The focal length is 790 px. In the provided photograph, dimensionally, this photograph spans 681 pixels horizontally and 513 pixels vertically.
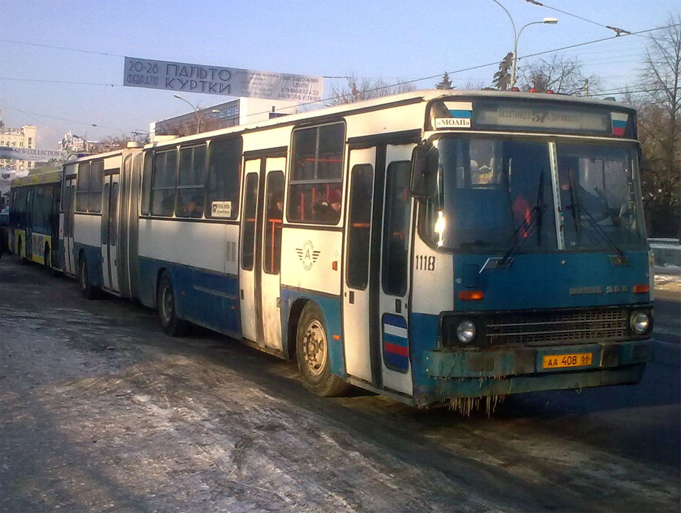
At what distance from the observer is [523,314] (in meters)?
6.82

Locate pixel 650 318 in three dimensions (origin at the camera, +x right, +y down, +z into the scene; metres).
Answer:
(2.89, 0.58, 7.36)

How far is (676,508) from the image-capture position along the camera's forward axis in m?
5.47

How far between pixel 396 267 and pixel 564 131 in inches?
77.5

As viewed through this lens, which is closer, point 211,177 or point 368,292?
point 368,292

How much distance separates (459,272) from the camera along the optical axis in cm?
662

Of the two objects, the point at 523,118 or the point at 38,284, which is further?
the point at 38,284

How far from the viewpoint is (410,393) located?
7.00 m

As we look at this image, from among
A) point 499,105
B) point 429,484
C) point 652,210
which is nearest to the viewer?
point 429,484

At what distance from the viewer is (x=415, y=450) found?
683cm

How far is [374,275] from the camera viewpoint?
24.6 feet

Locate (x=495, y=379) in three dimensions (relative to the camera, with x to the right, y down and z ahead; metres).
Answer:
(1.34, 1.06, 6.81)

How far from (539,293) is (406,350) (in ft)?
4.15

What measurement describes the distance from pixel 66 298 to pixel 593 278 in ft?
48.1

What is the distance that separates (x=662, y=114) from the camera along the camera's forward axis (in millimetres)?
45188

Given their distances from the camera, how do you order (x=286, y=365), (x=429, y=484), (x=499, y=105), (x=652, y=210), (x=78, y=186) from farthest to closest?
(x=652, y=210)
(x=78, y=186)
(x=286, y=365)
(x=499, y=105)
(x=429, y=484)

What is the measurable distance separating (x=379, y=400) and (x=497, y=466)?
2517 mm

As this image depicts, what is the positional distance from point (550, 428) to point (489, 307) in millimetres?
1675

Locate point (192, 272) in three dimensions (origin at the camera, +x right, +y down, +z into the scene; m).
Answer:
(-2.32, 0.26, 12.35)

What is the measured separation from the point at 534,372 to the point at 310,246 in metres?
2.98

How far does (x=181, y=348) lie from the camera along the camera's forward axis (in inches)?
473

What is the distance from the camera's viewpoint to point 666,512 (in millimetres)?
5410

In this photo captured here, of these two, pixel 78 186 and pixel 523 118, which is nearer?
pixel 523 118
